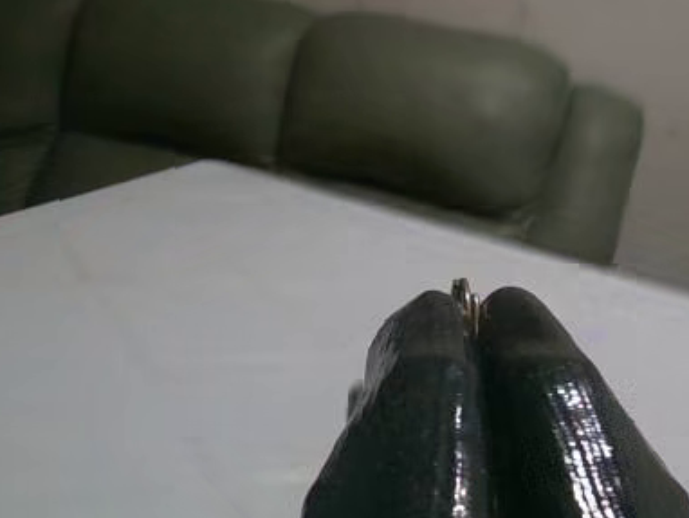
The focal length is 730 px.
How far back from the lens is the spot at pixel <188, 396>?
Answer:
Close to 38.0 cm.
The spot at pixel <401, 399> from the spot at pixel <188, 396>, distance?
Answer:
They're about 32.8 cm apart.
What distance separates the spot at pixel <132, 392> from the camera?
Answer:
The depth is 37.4 cm.
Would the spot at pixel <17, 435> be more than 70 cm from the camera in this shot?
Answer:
nope
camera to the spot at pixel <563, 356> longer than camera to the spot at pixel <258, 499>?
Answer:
nope
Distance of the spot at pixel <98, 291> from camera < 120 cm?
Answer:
yep
